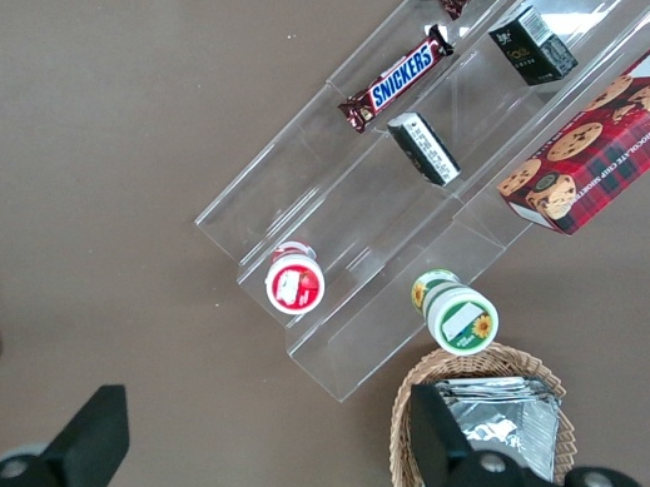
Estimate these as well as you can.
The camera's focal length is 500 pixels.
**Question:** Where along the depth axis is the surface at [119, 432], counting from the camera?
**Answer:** It's 134 mm away.

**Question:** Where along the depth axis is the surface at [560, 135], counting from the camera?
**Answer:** It's 415 mm away.

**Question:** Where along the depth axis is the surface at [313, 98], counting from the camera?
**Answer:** It's 575 mm away.

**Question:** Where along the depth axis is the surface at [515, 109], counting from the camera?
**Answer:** It's 585 mm away.

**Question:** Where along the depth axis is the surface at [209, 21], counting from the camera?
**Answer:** It's 550 mm away.

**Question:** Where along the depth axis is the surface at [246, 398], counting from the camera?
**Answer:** It's 651 mm away.

